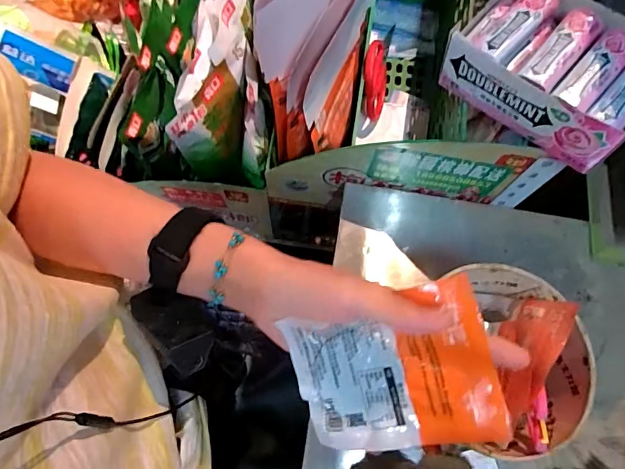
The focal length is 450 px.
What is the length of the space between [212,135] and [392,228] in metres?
0.24

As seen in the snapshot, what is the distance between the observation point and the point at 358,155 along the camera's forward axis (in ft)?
1.60

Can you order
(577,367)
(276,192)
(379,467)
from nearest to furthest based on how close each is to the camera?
(379,467) < (577,367) < (276,192)

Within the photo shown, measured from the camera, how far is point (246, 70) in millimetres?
553

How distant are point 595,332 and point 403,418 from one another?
349 mm

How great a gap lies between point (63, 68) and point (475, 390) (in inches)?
27.85

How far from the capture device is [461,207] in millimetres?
541

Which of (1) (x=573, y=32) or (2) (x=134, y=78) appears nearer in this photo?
(1) (x=573, y=32)

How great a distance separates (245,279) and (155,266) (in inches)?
2.50

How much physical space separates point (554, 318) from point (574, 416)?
9.5 centimetres

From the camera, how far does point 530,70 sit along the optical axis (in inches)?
15.10

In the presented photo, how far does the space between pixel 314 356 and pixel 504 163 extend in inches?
11.73

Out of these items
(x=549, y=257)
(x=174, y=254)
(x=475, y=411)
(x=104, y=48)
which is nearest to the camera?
(x=475, y=411)

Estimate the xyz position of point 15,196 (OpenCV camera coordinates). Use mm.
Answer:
(-192, -24, 290)

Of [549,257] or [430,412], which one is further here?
[549,257]

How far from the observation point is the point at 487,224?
0.53 metres

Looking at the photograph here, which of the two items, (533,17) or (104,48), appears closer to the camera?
(533,17)

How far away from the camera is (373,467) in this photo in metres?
0.33

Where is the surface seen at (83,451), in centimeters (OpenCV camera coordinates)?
(-12.6, 11.9, 23.8)

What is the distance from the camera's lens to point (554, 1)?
1.332ft

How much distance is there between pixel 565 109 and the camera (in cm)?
37.0

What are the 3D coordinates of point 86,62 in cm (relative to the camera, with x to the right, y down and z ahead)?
(-32.2, -24.4, 65.3)

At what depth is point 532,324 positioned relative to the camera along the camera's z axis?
36.2cm
